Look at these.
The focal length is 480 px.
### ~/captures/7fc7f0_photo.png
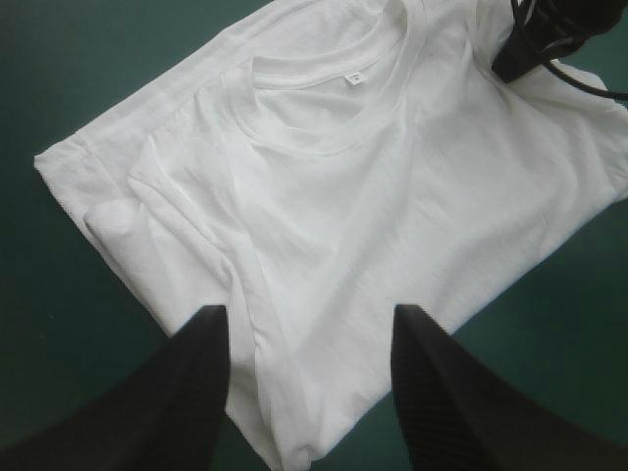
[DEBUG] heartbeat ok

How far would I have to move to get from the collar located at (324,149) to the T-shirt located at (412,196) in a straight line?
8.1 cm
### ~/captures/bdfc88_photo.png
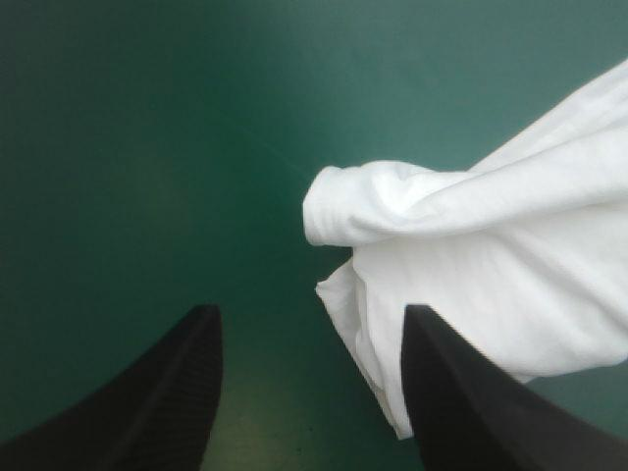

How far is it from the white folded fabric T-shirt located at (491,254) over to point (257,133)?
16.0 cm
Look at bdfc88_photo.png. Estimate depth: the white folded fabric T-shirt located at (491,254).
26.5 cm
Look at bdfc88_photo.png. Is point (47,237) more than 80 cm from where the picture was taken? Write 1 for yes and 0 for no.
0
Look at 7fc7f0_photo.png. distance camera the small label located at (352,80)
41.2 cm
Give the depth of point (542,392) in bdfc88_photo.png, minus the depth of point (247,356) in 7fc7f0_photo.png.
-4.7 cm
